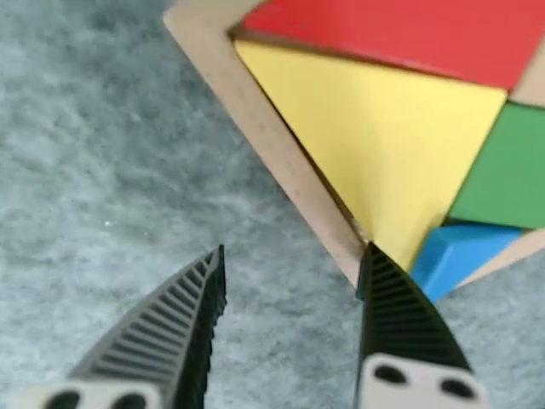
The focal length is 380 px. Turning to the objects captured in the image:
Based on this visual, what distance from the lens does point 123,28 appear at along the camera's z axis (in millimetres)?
90

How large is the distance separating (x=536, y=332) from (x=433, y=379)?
0.439 feet

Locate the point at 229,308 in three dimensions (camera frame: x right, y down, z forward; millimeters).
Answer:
(-16, 39, 144)

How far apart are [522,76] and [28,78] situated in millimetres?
122

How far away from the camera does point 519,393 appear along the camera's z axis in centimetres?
19.9

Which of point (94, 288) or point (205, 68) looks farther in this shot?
point (94, 288)

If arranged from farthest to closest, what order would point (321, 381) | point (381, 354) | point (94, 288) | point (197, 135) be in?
point (321, 381) → point (94, 288) → point (197, 135) → point (381, 354)

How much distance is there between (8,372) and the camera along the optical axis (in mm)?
153

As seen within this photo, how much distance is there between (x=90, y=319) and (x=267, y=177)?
0.281 ft

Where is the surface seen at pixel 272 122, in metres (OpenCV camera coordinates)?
(0.000, -0.021, 0.098)

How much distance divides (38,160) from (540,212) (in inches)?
5.81

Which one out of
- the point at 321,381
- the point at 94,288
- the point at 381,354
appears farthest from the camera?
the point at 321,381

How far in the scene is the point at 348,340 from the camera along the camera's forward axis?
0.528 ft

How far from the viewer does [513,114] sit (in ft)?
0.329

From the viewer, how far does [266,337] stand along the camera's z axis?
0.509 ft

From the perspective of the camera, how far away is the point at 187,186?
114 millimetres

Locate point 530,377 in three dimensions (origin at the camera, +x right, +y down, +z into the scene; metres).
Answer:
(0.130, 0.088, 0.192)

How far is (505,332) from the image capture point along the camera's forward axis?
0.553 ft

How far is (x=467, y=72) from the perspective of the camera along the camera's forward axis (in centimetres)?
9.4

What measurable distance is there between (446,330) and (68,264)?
112 millimetres

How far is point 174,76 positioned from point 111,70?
0.015 metres

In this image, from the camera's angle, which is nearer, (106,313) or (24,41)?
(24,41)

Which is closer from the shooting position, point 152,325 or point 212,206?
point 152,325
